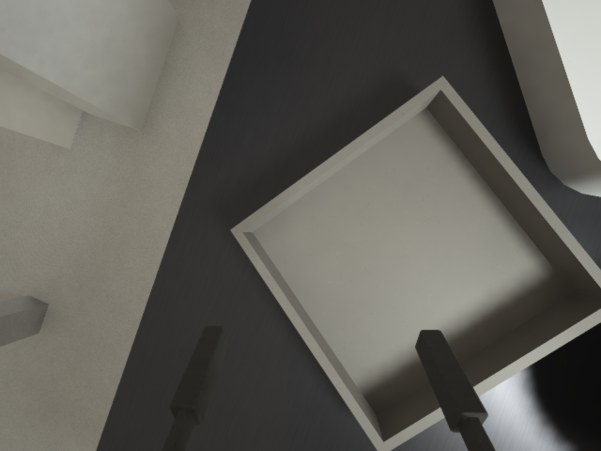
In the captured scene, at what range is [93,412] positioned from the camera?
108.7 centimetres

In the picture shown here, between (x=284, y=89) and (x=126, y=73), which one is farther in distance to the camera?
(x=126, y=73)

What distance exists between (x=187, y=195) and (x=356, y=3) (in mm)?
236

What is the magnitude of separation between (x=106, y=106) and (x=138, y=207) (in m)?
0.407

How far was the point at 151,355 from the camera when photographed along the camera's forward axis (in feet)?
0.760

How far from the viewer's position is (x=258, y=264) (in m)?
0.193

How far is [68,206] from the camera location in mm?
1132

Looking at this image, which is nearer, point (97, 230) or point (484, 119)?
point (484, 119)

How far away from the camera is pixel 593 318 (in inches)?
6.58

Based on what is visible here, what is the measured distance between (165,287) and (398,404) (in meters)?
0.230

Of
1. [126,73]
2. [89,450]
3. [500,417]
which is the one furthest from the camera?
[89,450]

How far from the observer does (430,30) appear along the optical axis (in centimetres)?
21.4

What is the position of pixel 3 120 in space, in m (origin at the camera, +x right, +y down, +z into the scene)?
(-1.094, -0.385, 0.895)

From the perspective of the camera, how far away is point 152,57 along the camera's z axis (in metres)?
1.037

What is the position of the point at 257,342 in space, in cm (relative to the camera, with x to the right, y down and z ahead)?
(-3.9, 10.6, 22.1)

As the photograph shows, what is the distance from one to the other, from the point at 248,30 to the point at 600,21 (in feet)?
0.968

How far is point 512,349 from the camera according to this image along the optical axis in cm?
18.2
